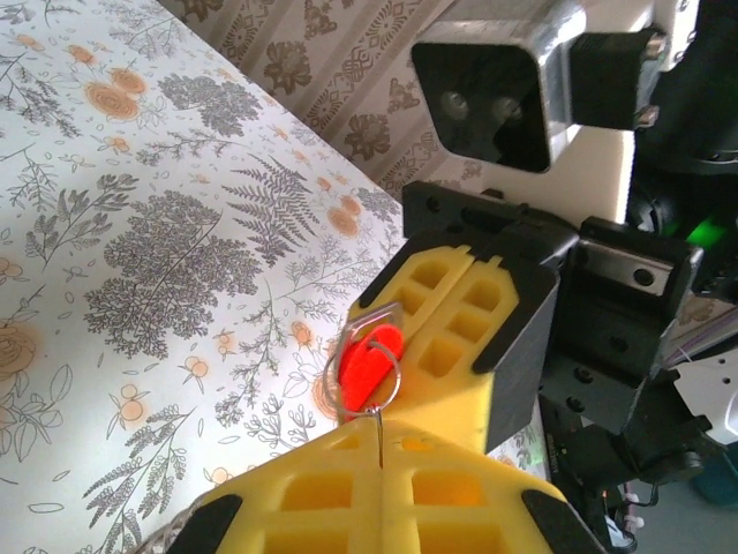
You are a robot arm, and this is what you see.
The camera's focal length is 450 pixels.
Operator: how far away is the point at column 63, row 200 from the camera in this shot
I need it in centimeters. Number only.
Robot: 29.0
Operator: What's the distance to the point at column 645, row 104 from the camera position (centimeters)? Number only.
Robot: 11.4
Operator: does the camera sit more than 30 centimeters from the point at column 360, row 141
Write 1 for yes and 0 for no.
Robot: 1
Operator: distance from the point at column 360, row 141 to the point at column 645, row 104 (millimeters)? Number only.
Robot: 558
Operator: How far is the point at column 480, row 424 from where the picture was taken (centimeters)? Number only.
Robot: 12.0
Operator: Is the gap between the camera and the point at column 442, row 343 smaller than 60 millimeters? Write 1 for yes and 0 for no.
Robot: 0
